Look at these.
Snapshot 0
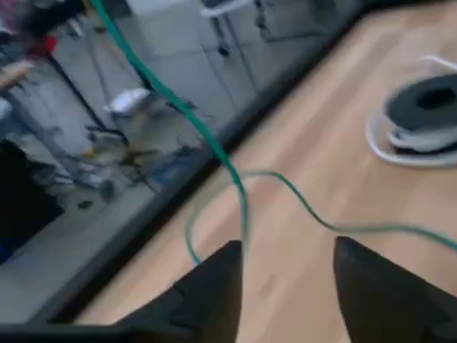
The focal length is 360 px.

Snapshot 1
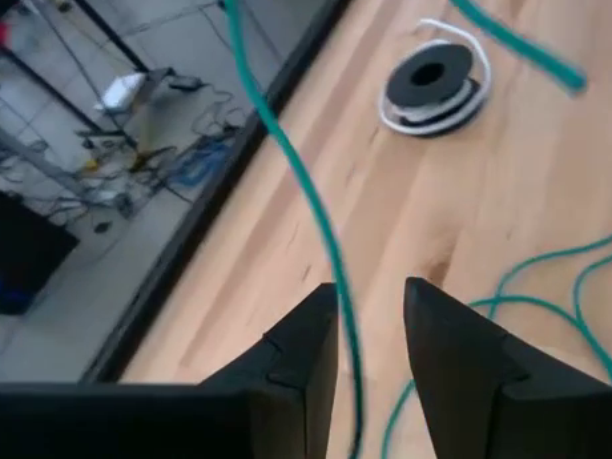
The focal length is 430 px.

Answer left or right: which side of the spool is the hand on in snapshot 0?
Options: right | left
left
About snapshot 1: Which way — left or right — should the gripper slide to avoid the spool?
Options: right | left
left
